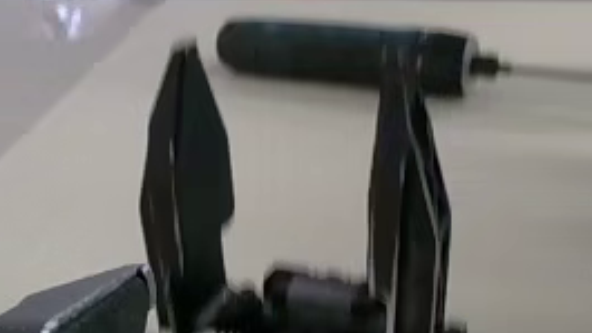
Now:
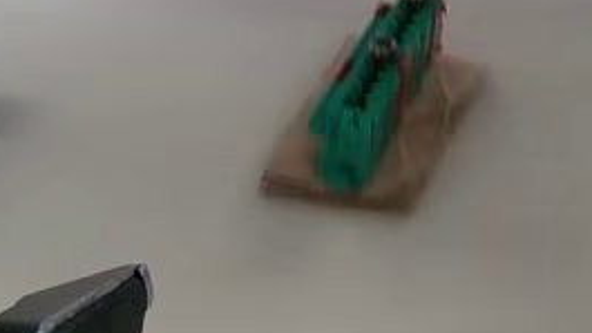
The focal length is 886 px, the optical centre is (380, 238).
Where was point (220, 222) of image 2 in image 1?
out of view
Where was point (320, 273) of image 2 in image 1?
out of view
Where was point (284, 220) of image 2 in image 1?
out of view
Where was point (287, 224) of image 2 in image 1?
out of view
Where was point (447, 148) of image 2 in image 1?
out of view
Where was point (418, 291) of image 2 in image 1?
out of view
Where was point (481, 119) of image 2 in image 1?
out of view
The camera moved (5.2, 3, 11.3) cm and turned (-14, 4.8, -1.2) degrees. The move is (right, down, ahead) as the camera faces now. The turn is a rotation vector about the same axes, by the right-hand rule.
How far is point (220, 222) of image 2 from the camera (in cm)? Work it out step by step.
Same point in image 1: out of view, so can't triangulate
Depth ≈ 15.3 cm
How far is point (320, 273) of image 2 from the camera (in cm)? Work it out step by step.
Same point in image 1: out of view, so can't triangulate
Depth ≈ 14.4 cm
